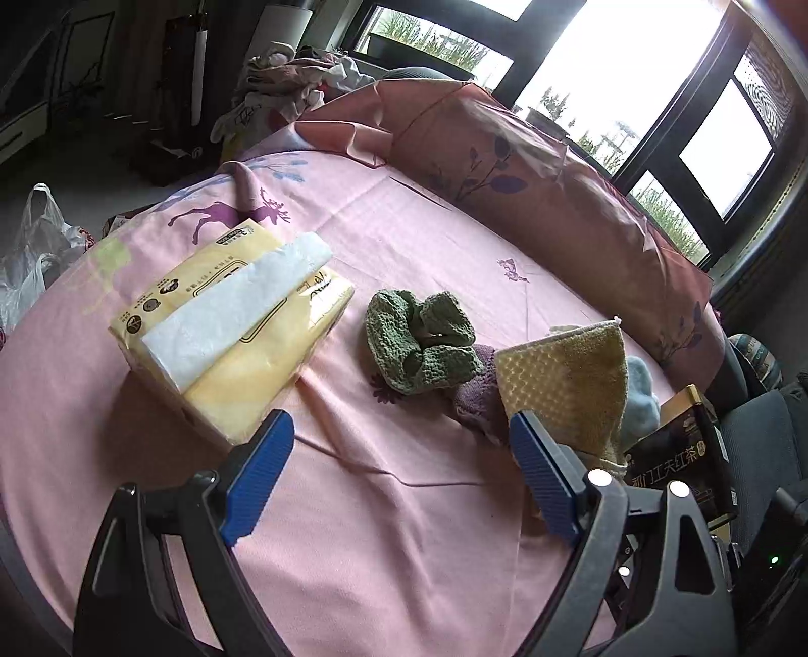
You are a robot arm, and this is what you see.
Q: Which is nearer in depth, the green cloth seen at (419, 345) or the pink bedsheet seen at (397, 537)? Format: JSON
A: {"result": "pink bedsheet"}
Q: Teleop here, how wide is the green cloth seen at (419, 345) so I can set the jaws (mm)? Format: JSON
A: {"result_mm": 74}
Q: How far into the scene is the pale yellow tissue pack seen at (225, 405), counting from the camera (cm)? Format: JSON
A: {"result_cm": 11}
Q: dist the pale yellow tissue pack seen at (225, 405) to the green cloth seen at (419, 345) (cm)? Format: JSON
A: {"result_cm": 14}
